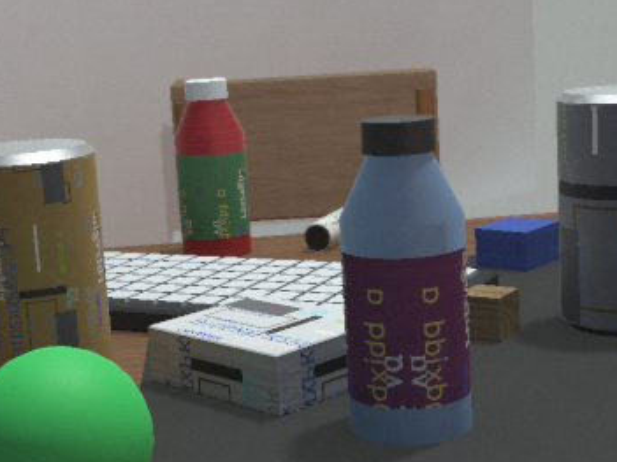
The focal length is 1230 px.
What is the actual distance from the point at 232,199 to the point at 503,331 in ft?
0.96

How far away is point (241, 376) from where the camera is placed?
543 millimetres

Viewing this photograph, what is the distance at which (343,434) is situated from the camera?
1.658 ft

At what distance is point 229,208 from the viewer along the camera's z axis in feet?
2.84

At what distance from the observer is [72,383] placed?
39.9cm

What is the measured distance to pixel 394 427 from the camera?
0.49 metres

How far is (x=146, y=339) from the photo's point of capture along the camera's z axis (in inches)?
26.33

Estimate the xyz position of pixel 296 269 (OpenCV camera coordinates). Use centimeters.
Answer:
(-0.7, 2.3, 74.1)

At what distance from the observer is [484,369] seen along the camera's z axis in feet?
1.91

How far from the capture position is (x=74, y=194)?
1.688 ft

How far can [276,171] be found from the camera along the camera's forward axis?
77.05 inches

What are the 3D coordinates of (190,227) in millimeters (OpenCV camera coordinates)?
(-84, -3, 870)

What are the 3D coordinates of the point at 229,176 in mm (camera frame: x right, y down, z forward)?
(-56, -38, 861)
